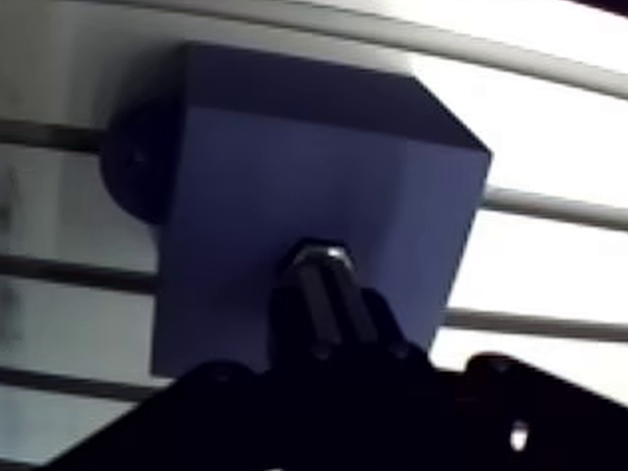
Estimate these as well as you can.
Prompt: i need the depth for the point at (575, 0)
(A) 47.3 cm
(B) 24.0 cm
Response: B

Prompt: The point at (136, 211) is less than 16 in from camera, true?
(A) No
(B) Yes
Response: B

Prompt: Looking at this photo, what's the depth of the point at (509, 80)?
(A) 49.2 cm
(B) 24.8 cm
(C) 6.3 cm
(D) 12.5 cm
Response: B

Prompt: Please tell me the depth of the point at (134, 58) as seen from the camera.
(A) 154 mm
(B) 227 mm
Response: B

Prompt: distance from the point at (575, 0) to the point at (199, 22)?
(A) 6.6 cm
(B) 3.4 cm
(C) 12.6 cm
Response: C

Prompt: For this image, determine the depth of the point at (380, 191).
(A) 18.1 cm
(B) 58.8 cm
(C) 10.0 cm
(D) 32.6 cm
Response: A

